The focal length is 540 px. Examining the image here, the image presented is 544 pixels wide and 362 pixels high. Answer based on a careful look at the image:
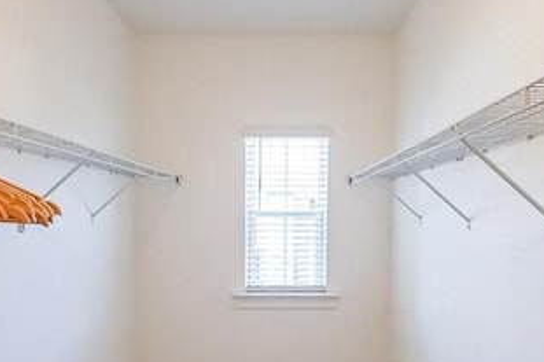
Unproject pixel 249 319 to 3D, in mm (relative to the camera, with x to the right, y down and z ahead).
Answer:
(-158, 988, 3807)

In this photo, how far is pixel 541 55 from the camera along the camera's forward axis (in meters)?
1.67

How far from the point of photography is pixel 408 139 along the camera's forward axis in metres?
3.40

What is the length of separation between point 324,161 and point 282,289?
0.96m

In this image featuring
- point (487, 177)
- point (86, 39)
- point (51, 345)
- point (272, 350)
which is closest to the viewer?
point (487, 177)

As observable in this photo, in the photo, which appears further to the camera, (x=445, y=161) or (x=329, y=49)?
(x=329, y=49)

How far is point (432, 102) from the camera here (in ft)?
9.47

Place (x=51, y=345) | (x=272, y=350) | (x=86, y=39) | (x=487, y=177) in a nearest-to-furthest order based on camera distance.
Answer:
(x=487, y=177) → (x=51, y=345) → (x=86, y=39) → (x=272, y=350)

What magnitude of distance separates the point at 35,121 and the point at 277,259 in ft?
6.54

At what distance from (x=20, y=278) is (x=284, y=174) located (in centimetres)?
206

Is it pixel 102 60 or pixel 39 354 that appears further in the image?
pixel 102 60

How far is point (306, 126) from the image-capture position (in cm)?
385

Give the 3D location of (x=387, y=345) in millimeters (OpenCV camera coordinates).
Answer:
(822, 1170, 3750)

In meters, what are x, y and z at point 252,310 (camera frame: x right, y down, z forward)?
(-0.13, 0.93, 3.81)

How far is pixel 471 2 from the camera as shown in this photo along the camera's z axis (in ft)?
7.72

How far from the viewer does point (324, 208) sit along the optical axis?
3859 mm

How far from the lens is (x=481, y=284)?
6.86 feet

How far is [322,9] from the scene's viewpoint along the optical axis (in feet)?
11.1

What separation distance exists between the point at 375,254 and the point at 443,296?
1.22m

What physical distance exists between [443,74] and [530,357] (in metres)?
1.52

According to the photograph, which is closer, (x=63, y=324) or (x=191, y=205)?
(x=63, y=324)

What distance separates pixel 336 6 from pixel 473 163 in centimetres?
152

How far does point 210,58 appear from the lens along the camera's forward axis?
390cm
